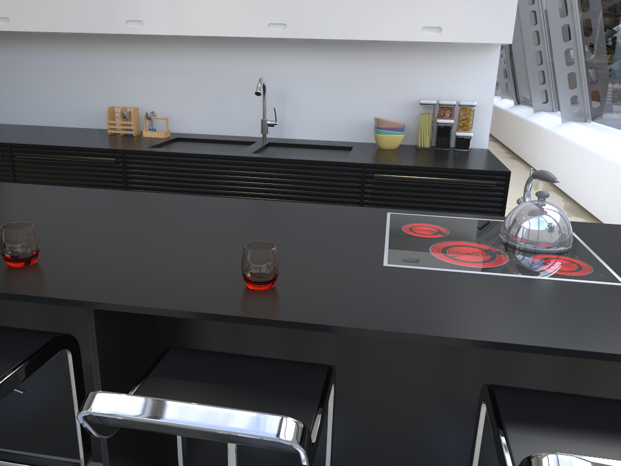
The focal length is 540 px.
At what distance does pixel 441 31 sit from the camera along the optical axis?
318cm

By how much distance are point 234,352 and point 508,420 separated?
0.82m

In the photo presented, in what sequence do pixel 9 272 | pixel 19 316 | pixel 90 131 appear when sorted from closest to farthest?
pixel 9 272, pixel 19 316, pixel 90 131

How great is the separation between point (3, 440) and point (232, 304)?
1.19m

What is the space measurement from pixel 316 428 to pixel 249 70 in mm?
3164

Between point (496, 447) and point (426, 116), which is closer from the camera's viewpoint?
point (496, 447)

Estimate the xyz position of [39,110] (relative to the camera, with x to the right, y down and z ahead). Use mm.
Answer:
(-2065, -930, 4091)

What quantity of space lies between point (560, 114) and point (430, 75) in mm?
5223

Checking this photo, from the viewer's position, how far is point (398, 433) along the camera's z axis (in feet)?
5.21

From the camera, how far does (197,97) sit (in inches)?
152

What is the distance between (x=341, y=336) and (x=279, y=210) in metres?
0.65

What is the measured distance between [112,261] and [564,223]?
4.42 ft

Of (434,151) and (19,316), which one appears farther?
(434,151)

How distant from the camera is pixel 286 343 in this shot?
156 cm

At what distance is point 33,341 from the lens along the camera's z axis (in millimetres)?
1274

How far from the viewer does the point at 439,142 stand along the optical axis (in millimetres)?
3544

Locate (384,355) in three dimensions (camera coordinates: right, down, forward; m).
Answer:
(0.21, 0.34, 1.52)

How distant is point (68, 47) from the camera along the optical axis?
391 cm

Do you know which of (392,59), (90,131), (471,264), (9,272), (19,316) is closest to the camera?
(9,272)

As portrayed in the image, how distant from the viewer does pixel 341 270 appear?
1.46 meters

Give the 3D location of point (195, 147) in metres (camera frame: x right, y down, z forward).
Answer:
(-0.74, -0.55, 3.45)

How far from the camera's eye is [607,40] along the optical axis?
5787 millimetres

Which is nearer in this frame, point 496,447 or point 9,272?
point 496,447
